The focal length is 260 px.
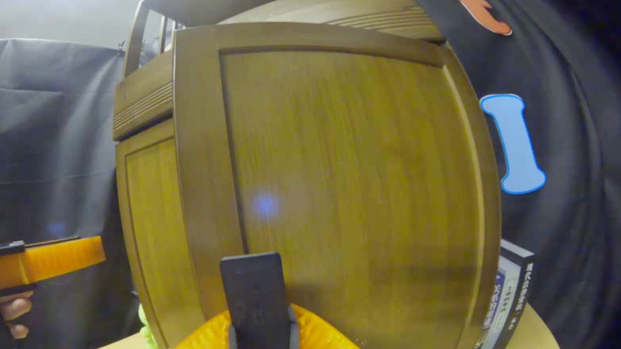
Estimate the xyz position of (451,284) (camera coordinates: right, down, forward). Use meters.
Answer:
(0.121, 0.094, 0.168)

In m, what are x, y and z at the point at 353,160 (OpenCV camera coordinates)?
(0.029, -0.011, 0.171)

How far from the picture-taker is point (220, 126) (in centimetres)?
15.7

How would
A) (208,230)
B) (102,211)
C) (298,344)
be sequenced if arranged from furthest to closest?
(102,211) > (208,230) > (298,344)

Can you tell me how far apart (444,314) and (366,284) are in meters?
0.089

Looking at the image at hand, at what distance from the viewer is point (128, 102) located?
286 mm

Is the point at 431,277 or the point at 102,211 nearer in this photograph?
the point at 431,277

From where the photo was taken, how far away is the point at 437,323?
16.2cm

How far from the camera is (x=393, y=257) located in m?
0.166

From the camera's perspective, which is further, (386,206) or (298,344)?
(386,206)

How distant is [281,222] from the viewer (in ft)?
0.517

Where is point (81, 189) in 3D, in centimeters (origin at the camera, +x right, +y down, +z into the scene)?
(-77.1, 3.1, 60.7)

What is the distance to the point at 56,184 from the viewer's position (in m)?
0.576

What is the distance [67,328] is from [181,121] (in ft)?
3.443

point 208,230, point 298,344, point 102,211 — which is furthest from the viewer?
point 102,211

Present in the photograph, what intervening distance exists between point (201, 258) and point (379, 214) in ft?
0.403

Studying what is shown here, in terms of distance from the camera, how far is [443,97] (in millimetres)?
189

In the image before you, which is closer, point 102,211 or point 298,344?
point 298,344

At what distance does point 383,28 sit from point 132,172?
0.353m

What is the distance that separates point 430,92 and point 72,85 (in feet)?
3.621

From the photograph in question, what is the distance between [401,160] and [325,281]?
0.109 meters

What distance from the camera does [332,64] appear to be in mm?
181

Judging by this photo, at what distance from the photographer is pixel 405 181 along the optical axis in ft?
0.572
